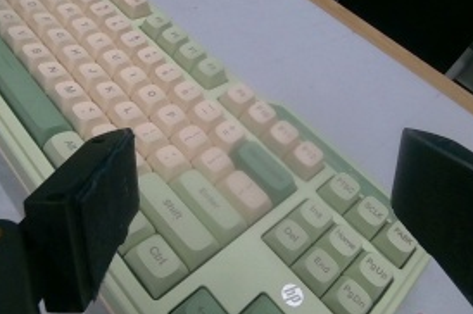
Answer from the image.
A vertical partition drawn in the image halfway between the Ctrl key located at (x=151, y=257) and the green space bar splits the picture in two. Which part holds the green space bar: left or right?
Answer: left
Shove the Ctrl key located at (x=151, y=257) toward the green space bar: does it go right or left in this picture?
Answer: left
